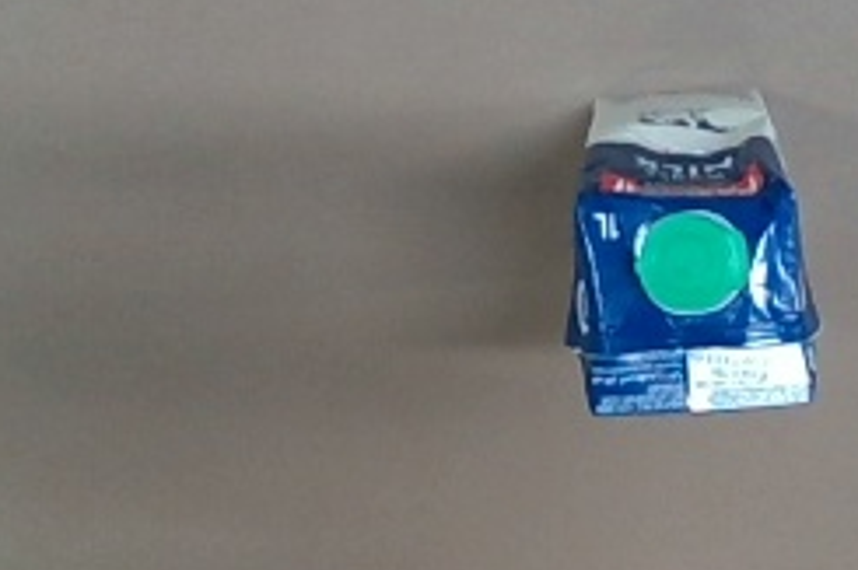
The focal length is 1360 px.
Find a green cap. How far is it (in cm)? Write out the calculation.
Location: (691, 260)
Edges: (635, 262), (747, 262)
Apparent size = 747 - 635 = 112 px
True size: about 3.4 cm
Distance from the camera = focal length * true size / apparent size = 1360 * 3.4 / 112 = 41.3 cm
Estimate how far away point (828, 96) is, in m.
0.611
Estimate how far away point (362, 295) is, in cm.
62.8
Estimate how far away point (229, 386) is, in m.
0.637
